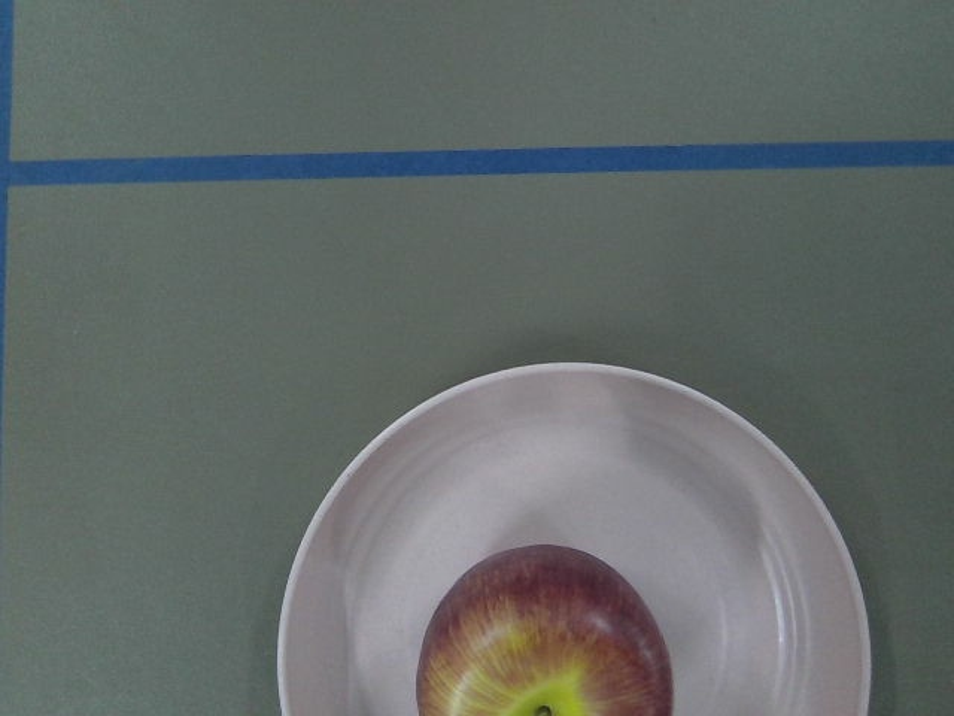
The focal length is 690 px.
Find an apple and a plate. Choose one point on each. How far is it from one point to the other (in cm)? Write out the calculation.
Apple: at (541, 633), depth ~ 18.8 cm
Plate: at (614, 463), depth ~ 25.8 cm
Difference across the image ~ 4.9 cm
Depth difference = 25.8 - 18.8 = 7.0 cm
Total distance = sqrt(difference across the image**2 + depth difference**2) = sqrt(4.9**2 + 7.0**2) = 8.5 cm
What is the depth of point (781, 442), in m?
0.262
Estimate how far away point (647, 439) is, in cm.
25.2
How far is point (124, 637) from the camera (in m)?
0.268
